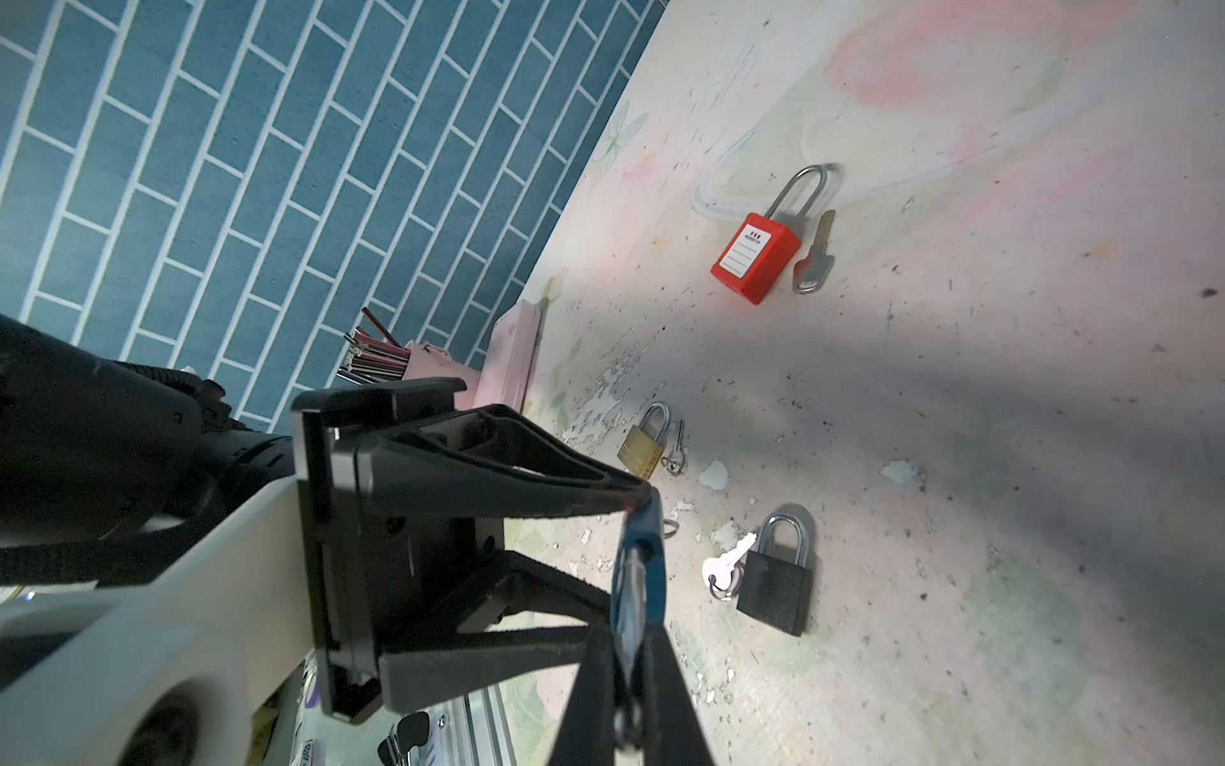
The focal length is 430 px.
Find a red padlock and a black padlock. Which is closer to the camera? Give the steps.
Red padlock: pixel (750, 264), depth ≈ 27.6 cm
Black padlock: pixel (776, 583), depth ≈ 20.3 cm
Compare the depths: 20.3 < 27.6
Answer: black padlock
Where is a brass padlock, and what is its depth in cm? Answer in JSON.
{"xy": [640, 453], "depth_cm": 31.0}
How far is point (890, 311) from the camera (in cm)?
21.9
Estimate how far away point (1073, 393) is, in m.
0.158
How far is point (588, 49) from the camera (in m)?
0.634
